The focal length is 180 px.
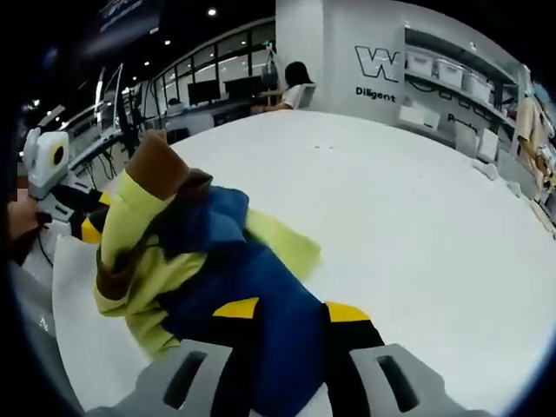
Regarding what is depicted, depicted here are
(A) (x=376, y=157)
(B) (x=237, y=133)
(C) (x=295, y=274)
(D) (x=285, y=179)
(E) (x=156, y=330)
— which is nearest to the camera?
(E) (x=156, y=330)

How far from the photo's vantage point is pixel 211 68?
9.520 ft

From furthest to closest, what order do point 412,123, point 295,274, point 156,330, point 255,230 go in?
1. point 412,123
2. point 255,230
3. point 295,274
4. point 156,330

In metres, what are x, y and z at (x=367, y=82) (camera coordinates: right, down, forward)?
(1.034, -1.743, 1.739)

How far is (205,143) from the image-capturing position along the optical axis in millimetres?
457

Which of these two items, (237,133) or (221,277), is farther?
(237,133)

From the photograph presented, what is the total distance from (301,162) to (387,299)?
0.26 m

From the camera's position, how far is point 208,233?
0.344 ft

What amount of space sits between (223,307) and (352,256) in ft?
0.39

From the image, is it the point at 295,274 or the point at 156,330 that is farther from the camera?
the point at 295,274

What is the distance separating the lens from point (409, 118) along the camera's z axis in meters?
1.33

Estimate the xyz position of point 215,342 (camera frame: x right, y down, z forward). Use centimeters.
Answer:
(-3.1, 5.4, 6.1)

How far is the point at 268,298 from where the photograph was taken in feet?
0.35

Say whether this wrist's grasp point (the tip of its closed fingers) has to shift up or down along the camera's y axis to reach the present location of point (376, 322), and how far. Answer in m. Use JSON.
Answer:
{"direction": "down", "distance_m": 0.023}

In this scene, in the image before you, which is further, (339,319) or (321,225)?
(321,225)

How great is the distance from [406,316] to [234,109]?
2313 mm

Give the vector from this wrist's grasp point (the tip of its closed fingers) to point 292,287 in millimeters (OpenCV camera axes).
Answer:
(-8, -8, -10)

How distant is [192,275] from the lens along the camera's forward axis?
0.337 ft

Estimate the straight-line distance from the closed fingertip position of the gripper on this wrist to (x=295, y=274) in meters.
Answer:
0.02

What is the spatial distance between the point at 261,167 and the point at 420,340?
1.041 ft

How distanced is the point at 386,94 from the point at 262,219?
254.0 cm

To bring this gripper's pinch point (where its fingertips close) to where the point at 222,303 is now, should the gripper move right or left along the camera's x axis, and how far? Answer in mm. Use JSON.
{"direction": "left", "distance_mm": 52}

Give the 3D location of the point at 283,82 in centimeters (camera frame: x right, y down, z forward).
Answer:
(-5.7, -175.3, 190.7)

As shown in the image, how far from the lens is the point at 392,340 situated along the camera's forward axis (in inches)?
3.71

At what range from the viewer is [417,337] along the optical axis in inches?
3.58

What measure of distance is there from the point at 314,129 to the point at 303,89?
1483mm

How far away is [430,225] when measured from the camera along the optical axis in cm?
18.5
